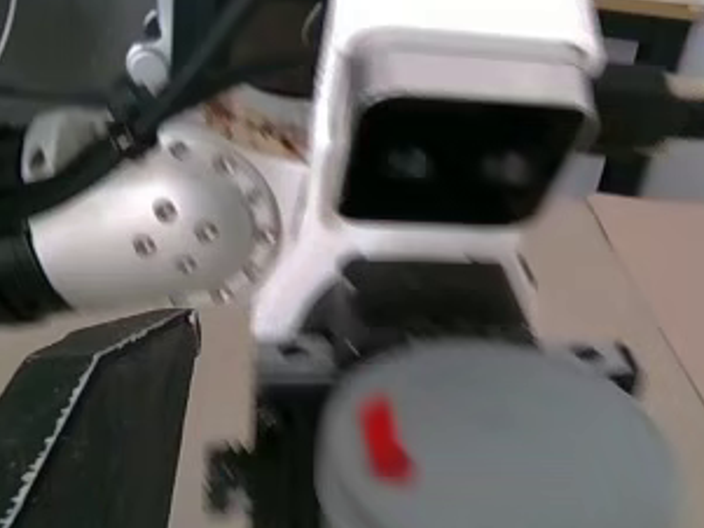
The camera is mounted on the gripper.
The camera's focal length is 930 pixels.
does the point at (281, 344) sit closer to the lens than the point at (181, 288) does
Write 1 for yes and 0 for no. -> 1
Estimate the distance from the camera to the point at (263, 391). (in inches) -> 6.5 inches
Straight-line distance, the point at (473, 477) to the point at (181, 288) in inches? -> 6.4 inches
Is the point at (185, 87) nearer to the point the photo was taken from than the point at (232, 171)? Write 1 for yes and 0 for no. -> 1
What's the depth to the point at (473, 477) in inches? -> 4.4 inches
Please report the distance between the lens and the point at (508, 185). (in inches) -> 6.6 inches
